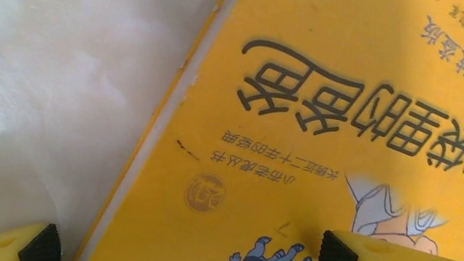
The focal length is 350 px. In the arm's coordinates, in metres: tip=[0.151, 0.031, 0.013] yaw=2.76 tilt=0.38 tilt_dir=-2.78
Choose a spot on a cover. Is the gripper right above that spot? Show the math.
Cover: at (283, 81)
Where the gripper would land: (191, 245)
Gap right in the image ~ 0.021 m
Gap up in the image ~ 0.044 m
Image right, in the arm's axes = (cos(yaw), sin(yaw)) = (cos(2.76), sin(2.76)) = (-0.928, 0.372)
Image up, in the arm's axes = (-sin(yaw), cos(yaw)) = (-0.372, -0.928)
Move = gap right * image right + gap up * image up = 0.021 * (-0.928, 0.372) + 0.044 * (-0.372, -0.928) = (-0.036, -0.033) m
Target = tip + move = (0.151, 0.031) + (-0.036, -0.033) = (0.115, -0.002) m
Length of the move = sqrt((-0.036)**2 + (-0.033)**2) = 0.049 m
Lined up (within 0.02 m)? 0.049 >= 0.02, so no
